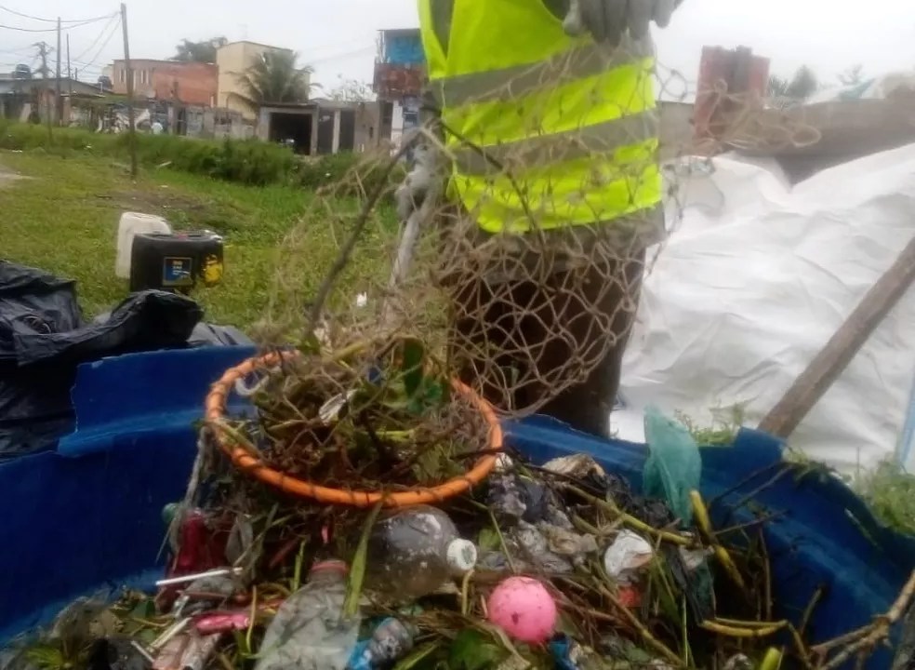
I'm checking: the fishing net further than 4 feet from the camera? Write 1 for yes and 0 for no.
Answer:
1
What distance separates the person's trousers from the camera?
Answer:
8.0 feet
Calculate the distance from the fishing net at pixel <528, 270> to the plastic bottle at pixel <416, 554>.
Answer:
1.9 feet
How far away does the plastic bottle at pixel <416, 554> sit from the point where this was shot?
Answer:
6.8 feet
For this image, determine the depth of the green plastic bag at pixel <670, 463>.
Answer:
8.0 feet
